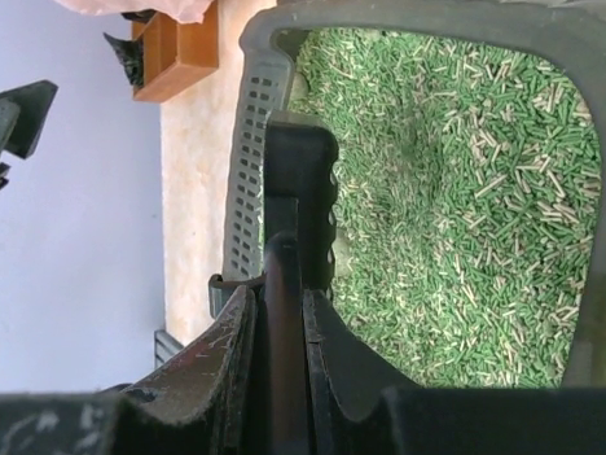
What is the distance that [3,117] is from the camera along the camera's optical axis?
0.362 meters

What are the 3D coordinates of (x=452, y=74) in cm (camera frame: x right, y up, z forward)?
(7.2, 7.4, 24.4)

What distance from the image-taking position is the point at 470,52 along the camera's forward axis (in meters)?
0.237

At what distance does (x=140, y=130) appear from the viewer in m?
0.889

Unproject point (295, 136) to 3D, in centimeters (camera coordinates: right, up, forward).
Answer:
(-0.2, 3.2, 17.8)

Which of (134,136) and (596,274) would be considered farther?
(134,136)

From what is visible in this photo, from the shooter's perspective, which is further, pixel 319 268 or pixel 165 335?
pixel 165 335

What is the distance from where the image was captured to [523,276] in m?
0.226

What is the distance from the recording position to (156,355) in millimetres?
914

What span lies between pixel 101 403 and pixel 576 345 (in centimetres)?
11.6

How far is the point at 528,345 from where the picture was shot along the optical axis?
9.17 inches

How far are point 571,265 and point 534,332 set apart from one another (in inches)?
1.40

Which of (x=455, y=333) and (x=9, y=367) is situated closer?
(x=455, y=333)

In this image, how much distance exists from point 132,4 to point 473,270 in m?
0.437

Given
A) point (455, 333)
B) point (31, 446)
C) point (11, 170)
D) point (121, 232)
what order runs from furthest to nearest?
point (121, 232) → point (11, 170) → point (455, 333) → point (31, 446)

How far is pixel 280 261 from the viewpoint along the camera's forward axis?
0.152 metres

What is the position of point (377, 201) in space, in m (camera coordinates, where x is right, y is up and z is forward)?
(0.047, 0.016, 0.323)

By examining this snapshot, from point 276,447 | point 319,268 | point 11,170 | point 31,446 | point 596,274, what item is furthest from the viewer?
point 11,170

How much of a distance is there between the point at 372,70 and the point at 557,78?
0.128 metres

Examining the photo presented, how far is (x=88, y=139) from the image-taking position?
33.47 inches

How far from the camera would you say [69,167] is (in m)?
0.837

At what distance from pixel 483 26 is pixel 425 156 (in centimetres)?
12.4

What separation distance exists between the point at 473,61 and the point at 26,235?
2.573 ft
